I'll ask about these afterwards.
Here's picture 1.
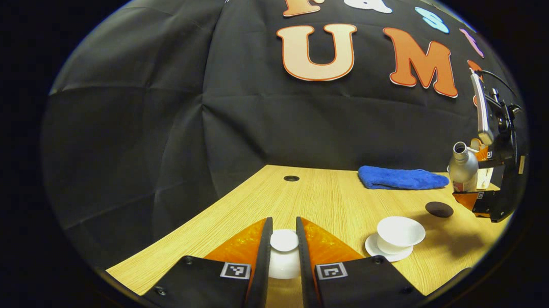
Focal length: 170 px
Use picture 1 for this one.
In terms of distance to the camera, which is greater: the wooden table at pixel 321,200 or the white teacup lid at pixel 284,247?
The wooden table.
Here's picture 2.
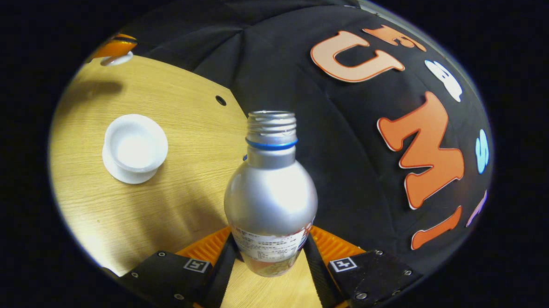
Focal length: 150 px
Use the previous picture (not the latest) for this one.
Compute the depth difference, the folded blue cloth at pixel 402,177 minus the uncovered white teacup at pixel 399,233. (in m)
~0.270 meters.
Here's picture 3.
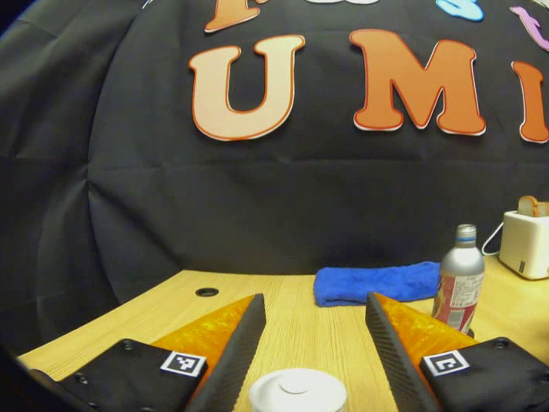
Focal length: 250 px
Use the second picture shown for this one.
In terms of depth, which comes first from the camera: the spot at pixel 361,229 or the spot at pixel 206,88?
The spot at pixel 361,229.
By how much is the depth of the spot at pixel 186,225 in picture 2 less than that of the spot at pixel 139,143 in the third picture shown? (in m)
0.440 meters.
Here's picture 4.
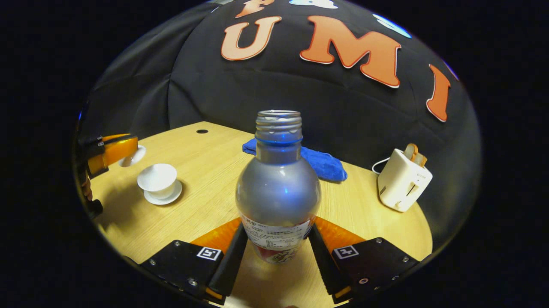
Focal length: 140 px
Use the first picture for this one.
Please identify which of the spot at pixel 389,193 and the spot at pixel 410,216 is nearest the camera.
The spot at pixel 410,216.
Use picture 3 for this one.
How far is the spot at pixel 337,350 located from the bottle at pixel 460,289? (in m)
~0.191 meters.
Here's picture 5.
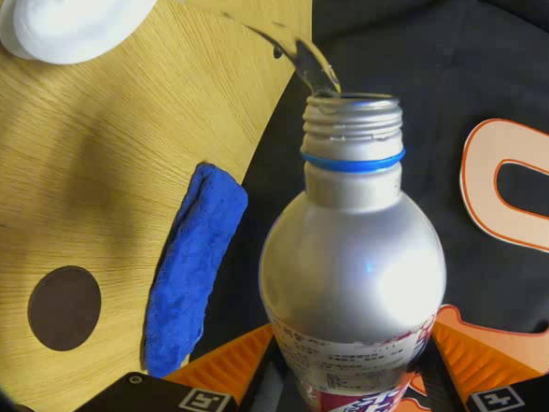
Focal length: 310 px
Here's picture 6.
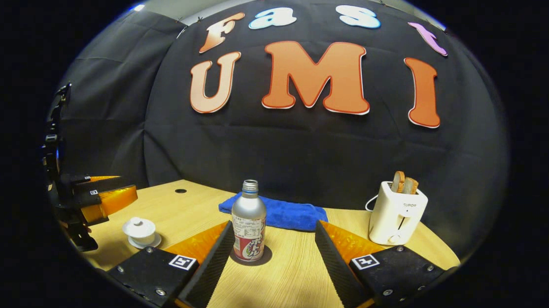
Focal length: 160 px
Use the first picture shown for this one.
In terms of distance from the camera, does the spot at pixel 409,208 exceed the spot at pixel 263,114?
No.
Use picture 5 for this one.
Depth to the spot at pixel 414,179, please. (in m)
~0.410 meters.
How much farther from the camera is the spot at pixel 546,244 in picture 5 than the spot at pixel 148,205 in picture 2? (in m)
0.199 meters.
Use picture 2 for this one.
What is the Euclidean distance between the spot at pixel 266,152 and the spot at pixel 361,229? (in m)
~0.480 meters.
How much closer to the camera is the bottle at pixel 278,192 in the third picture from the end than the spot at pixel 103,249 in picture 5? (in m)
0.172 meters.
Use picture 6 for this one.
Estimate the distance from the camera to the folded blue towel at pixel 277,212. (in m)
~0.410 meters.
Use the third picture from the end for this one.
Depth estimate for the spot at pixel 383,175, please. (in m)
~0.335 meters.
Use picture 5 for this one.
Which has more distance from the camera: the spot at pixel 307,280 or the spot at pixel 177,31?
The spot at pixel 177,31.
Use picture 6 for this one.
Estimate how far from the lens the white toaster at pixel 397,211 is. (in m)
~0.229 meters.
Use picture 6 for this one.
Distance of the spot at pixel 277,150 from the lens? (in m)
~0.491 meters.
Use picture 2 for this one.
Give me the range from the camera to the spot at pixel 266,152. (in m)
~0.073 meters.
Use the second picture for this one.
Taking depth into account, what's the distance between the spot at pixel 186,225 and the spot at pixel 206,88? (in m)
~0.492 meters.
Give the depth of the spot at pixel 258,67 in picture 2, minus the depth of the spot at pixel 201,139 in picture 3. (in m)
-0.125 meters.
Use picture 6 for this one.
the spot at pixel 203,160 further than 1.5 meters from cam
No.
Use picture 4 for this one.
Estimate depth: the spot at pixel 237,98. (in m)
~0.474 meters.
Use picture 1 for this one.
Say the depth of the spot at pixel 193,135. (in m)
~0.575 meters.
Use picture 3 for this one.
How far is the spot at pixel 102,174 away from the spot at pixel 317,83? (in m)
~0.648 meters.
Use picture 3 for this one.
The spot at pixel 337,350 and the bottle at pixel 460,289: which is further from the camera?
The spot at pixel 337,350.
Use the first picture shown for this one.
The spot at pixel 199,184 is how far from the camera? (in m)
~0.618 meters.
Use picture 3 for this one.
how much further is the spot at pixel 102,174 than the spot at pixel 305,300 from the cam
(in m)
~0.112 meters.
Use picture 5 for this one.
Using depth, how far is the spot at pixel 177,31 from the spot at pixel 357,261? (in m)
~0.283 meters.
